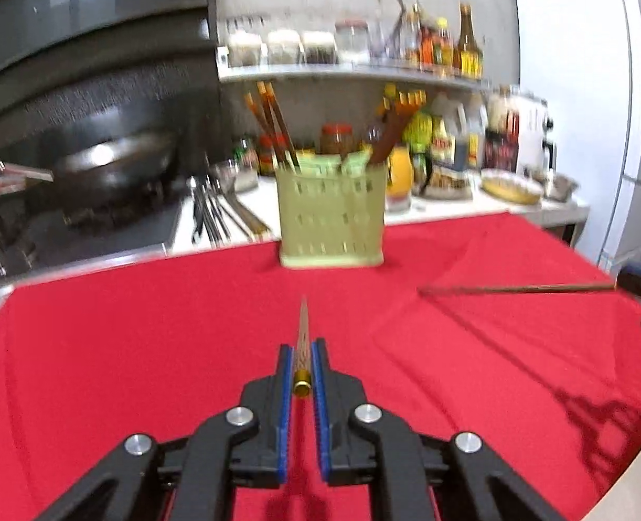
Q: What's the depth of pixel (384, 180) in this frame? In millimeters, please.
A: About 387 mm.
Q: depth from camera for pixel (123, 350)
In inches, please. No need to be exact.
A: About 11 in.
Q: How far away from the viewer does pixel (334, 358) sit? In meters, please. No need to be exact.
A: About 0.29 m.
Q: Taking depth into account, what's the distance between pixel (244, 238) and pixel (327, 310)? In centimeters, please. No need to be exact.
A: About 23 cm.
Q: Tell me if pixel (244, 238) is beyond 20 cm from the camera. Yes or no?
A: Yes.
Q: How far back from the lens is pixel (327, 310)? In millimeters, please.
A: About 352 mm.
